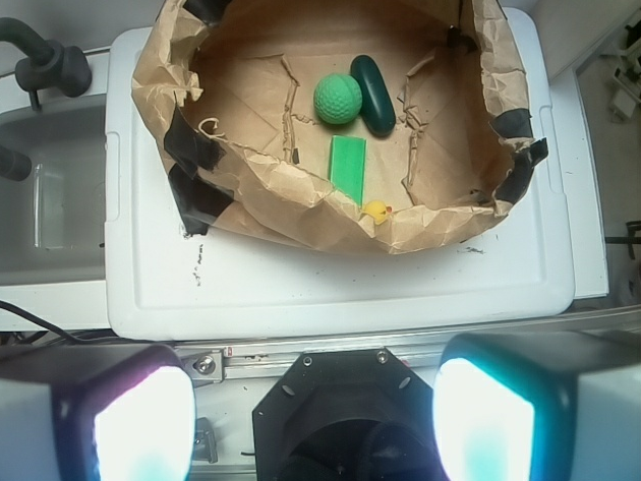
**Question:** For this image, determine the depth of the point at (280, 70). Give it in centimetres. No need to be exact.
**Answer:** 32 centimetres

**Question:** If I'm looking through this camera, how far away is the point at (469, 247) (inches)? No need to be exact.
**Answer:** 12 inches

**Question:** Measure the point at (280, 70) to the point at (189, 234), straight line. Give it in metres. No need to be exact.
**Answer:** 0.18 metres

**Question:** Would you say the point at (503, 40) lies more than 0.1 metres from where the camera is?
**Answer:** Yes

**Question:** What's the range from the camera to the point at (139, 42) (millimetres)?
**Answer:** 316 millimetres

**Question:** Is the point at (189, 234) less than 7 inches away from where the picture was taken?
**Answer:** No

